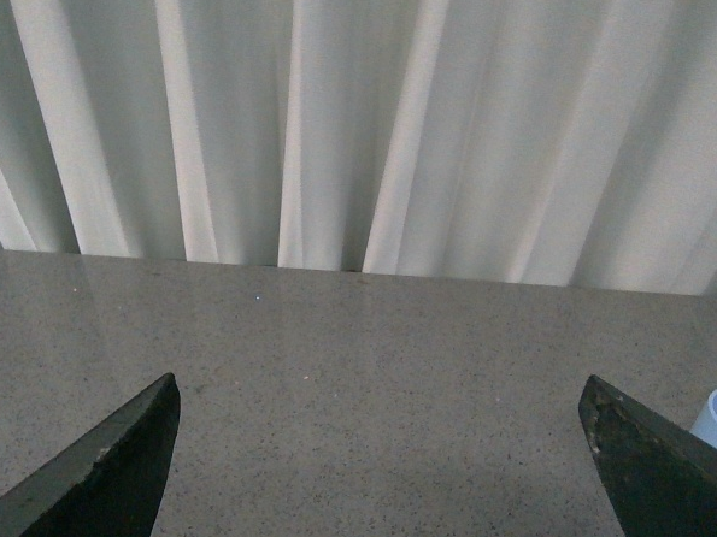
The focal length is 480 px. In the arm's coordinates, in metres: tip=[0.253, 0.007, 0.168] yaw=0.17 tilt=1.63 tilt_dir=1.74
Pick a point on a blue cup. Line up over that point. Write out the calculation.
Blue cup: pixel (709, 419)
Spot straight below the gripper: below the picture
Error right in the picture ≈ 0.260 m
Error up in the picture ≈ 0.175 m
Picture right, in the arm's axes = (cos(yaw), sin(yaw)) = (cos(0.17), sin(0.17)) = (0.986, 0.169)
Picture up, in the arm's axes = (-sin(yaw), cos(yaw)) = (-0.169, 0.986)
Move = error right × picture right + error up × picture up = 0.260 × (0.986, 0.169) + 0.175 × (-0.169, 0.986) = (0.227, 0.216) m
Goal = tip + move = (0.253, 0.007) + (0.227, 0.216) = (0.480, 0.223) m
Distance to move = √(0.227² + 0.216²) = 0.313 m
Lined up before the move (within 0.02 m)? 0.313 ≥ 0.02, so no
